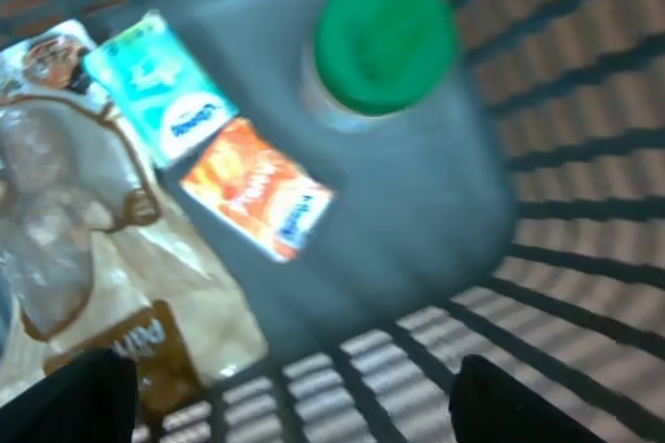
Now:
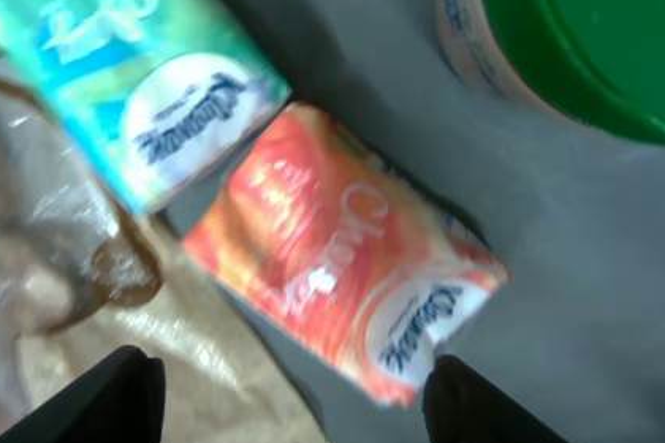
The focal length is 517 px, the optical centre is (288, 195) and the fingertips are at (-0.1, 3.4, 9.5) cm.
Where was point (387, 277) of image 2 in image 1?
[283, 190]
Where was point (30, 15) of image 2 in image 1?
[124, 69]
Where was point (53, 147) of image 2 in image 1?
[104, 141]
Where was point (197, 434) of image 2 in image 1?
[184, 290]
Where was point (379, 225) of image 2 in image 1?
[278, 167]
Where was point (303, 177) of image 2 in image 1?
[242, 148]
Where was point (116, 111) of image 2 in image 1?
[160, 113]
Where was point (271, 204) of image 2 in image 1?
[228, 160]
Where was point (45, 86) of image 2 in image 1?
[126, 100]
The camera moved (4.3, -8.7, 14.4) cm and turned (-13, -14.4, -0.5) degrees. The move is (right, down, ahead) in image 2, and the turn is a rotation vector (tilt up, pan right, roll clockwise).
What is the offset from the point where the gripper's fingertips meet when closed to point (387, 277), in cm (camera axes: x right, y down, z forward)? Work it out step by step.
In image 1: (283, 190)
Lens distortion: small
With the camera's turn undone = (283, 190) rotated by (13, 14.4, 0.5) degrees = (418, 68)
Shift in y = 68 - 277 = -209 px
Pixels from centre = 68 - 195 = -127 px
Depth = (focal length · move down - pixels from centre · move ahead) / shift = (517 · (-8.7) - (-127) · 14.4) / (-209) = (-4497.9 - (-1828.8)) / (-209) = -2669.1 / (-209) = 12.8 cm
Right of the camera = (x - centre x) · depth / focal length = (387 - 288) · 12.8 / 517 = 2.5 cm
Down from the camera = (y - centre y) · depth / focal length = (277 - 195) · 12.8 / 517 = 2.0 cm
Offset = (right, down, depth) - fingertips = (2.5, 2.0, 12.8) - (-0.1, 3.4, 9.5) = (2.6, -1.4, 3.3) cm
Between the fingers? no
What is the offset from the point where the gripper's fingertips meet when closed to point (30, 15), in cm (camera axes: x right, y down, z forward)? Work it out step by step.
In image 1: (124, 69)
Lens distortion: small
With the camera's turn undone = (124, 69) rotated by (13, 14.4, 0.5) degrees = (253, -57)
Shift in x = 253 - 30 = 223 px
Pixels from centre = 253 - 288 = -35 px
Depth = (focal length · move right - pixels from centre · move ahead) / shift = (517 · 4.3 - (-35) · 14.4) / 223 = (2223.1 - (-504)) / 223 = 2727.1 / 223 = 12.2 cm
Right of the camera = (x - centre x) · depth / focal length = (30 - 288) · 12.2 / 517 = -6.1 cm
Down from the camera = (y - centre y) · depth / focal length = (15 - 195) · 12.2 / 517 = -4.2 cm
Offset = (right, down, depth) - fingertips = (-6.1, -4.2, 12.2) - (-0.1, 3.4, 9.5) = (-6.0, -7.6, 2.7) cm
Between the fingers? no
